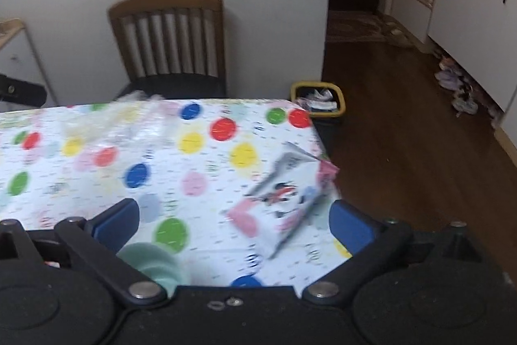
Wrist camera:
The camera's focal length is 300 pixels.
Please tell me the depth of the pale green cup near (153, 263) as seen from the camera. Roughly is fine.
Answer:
Maybe 27cm.
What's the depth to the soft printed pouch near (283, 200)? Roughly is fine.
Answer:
Somewhere near 33cm.
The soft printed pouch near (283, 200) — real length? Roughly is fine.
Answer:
Maybe 12cm.
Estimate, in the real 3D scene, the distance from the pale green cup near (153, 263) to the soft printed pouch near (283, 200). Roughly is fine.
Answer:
roughly 16cm
